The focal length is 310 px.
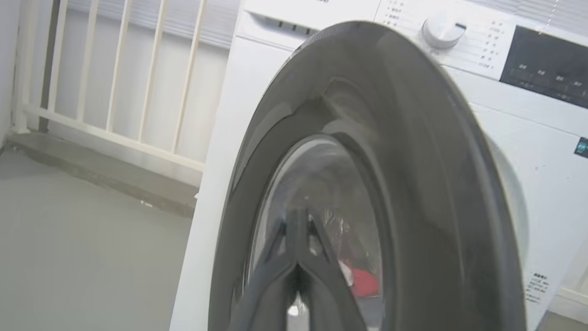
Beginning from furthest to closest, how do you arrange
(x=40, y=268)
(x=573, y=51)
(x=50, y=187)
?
(x=50, y=187) > (x=40, y=268) > (x=573, y=51)

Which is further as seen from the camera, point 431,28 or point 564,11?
point 564,11

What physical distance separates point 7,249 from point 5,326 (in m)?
0.36

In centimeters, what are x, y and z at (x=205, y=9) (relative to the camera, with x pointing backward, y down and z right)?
(-134.8, -65.8, -37.2)

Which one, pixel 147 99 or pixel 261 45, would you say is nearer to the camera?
pixel 261 45

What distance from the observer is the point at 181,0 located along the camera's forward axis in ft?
4.48

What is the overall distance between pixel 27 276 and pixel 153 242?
409 mm

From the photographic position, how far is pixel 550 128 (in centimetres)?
42.6

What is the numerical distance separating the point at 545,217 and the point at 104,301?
40.26 inches

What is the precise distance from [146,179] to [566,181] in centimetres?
155.3

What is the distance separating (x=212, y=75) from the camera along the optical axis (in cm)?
138.8

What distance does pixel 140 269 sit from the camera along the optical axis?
39.50 inches

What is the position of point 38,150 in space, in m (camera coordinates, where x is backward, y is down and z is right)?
(-1.508, -0.075, -1.259)

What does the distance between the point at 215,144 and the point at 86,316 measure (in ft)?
2.05

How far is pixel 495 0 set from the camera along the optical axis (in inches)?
42.78

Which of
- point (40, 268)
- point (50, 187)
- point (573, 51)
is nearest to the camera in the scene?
point (573, 51)

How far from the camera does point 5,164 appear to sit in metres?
1.48

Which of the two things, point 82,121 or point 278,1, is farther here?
point 82,121

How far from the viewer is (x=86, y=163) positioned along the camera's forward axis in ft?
4.90

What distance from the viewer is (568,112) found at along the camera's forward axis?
1.375ft

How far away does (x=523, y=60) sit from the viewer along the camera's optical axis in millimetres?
431

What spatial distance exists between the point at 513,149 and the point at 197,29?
1.27 meters

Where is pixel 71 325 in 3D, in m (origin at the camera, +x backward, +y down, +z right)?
(-0.722, 0.394, -0.548)
